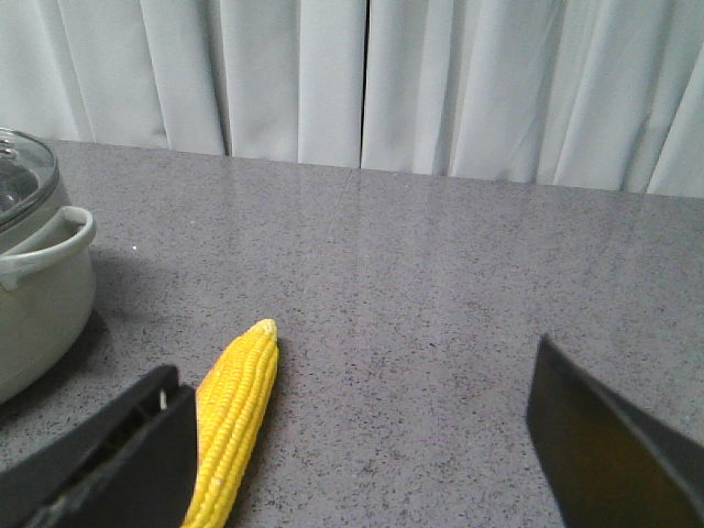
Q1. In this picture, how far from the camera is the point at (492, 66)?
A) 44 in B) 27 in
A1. B) 27 in

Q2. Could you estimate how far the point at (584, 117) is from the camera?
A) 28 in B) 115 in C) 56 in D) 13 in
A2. A) 28 in

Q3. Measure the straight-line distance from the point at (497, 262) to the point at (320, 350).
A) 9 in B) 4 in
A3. A) 9 in

